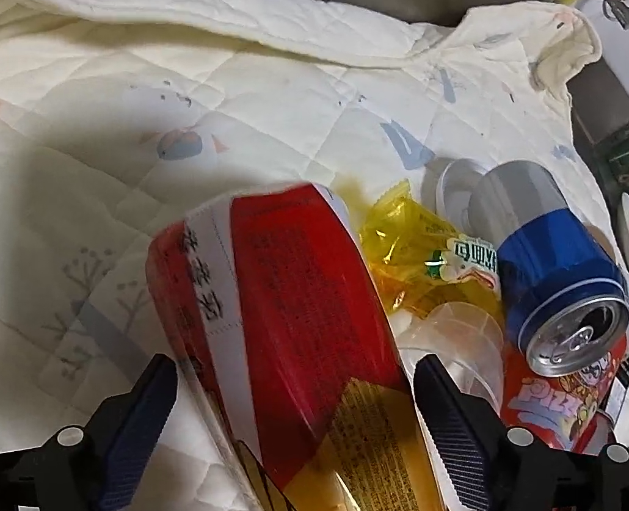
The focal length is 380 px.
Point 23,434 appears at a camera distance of 9.8 cm.
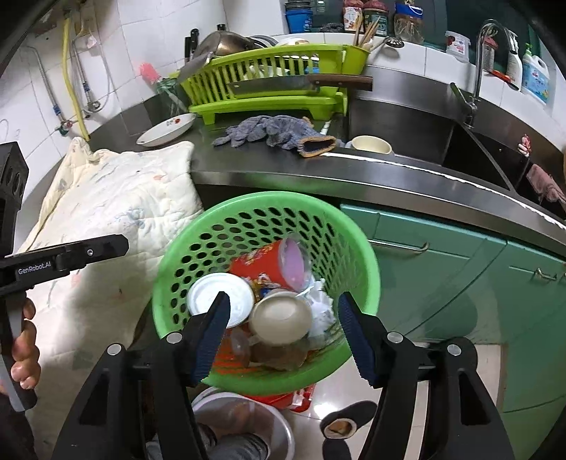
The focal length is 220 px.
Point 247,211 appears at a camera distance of 32.8 cm.
